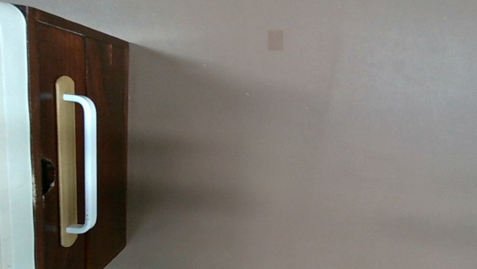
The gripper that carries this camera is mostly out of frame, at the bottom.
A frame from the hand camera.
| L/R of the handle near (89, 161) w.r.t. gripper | left |
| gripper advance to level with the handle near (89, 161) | 235 mm |
